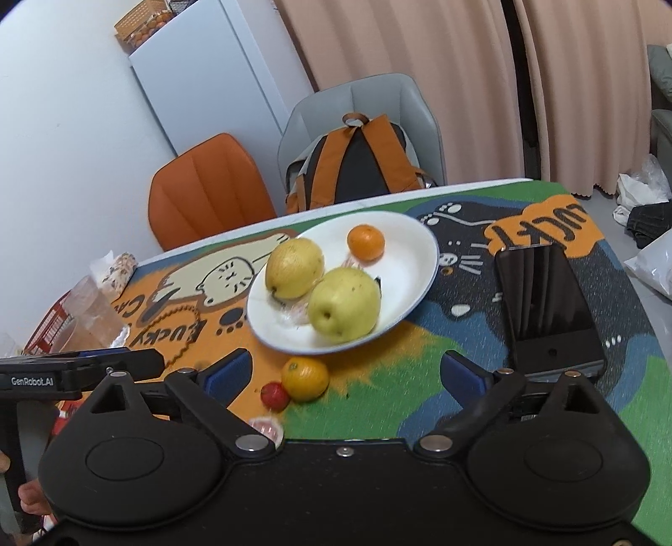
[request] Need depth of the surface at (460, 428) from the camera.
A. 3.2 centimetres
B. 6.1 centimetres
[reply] B
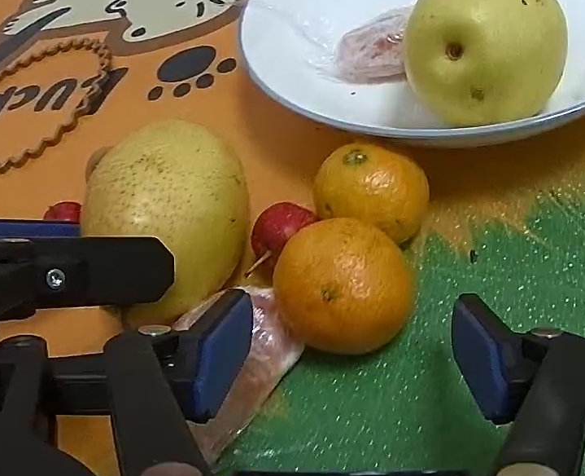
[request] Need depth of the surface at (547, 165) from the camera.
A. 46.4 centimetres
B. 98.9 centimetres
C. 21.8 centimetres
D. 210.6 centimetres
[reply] C
